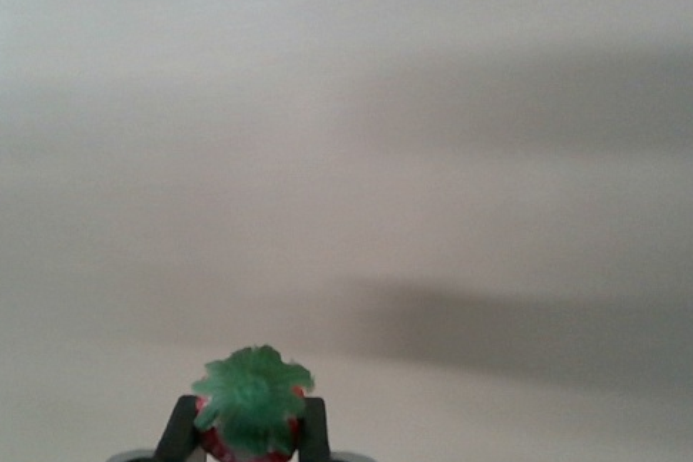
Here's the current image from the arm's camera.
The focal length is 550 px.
What is the distance between the camera and the strawberry (m)? Round it.
0.13
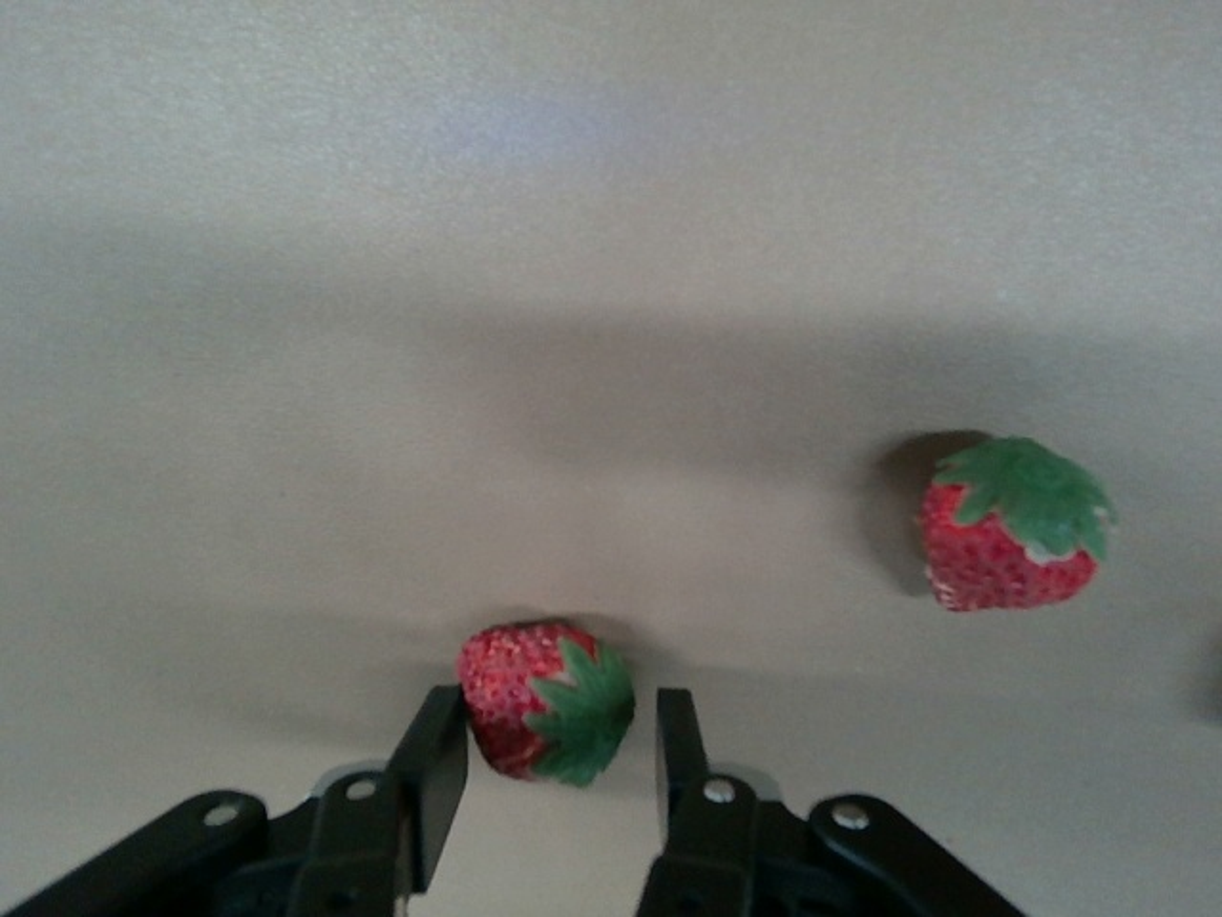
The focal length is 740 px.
What is the distance between the camera and the red strawberry at (x=545, y=686) (m)? Round it.
0.15
